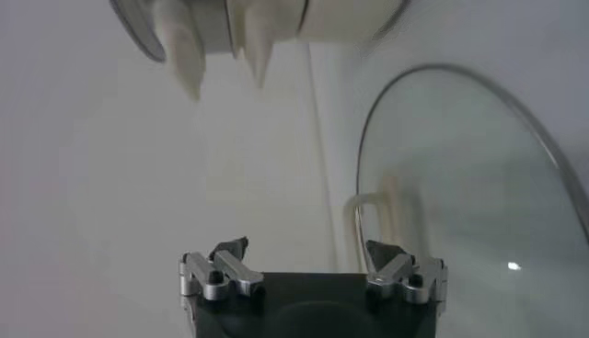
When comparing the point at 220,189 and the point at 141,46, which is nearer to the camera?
the point at 141,46

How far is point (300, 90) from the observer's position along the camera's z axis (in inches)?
22.23

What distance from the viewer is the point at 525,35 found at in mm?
158

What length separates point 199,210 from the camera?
0.533 m

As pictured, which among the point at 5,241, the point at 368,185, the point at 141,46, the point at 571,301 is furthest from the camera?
the point at 5,241

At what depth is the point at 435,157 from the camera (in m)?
0.244

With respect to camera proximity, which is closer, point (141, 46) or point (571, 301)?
point (571, 301)

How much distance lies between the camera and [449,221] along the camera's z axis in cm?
23.8

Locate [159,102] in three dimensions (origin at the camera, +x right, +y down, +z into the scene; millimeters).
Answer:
(-241, -120, 533)

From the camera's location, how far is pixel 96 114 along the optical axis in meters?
0.518

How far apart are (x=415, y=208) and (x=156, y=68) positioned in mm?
491

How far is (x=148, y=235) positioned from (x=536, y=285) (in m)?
0.527

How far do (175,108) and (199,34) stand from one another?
342 millimetres

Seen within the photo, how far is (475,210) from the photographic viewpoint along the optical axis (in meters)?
0.211

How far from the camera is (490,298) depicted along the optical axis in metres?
0.208

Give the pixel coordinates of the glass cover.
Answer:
[460, 184]

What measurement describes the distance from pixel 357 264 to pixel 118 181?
1.390 ft

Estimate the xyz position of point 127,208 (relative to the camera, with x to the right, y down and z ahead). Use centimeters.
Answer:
(-29.1, 6.5, 51.9)
